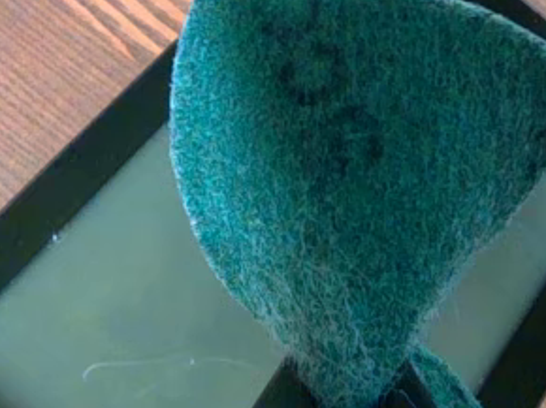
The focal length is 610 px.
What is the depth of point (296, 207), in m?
0.078
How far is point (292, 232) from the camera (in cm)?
7.8
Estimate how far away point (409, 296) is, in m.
0.076
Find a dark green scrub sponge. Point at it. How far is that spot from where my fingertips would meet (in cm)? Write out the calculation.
Where the fingertips would meet: pixel (340, 385), depth ≈ 9.5 cm
Dark green scrub sponge: pixel (375, 109), depth ≈ 7.9 cm
Forward = object depth - fingertip depth = 7.9 - 9.5 = -1.6 cm
Right of the fingertips ≈ 0.5 cm
Down from the fingertips ≈ -4.1 cm
Straight-line distance = √(forward² + right² + down²) = √((-1.6)² + 0.5² + (-4.1)²) = 4.4 cm
